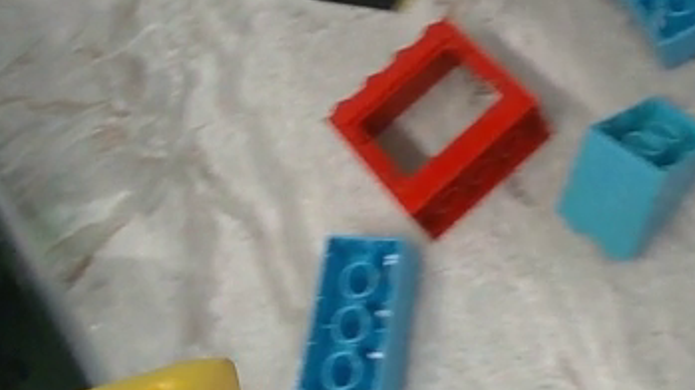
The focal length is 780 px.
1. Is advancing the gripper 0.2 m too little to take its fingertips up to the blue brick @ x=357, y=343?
no
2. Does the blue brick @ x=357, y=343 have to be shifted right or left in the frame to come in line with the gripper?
right
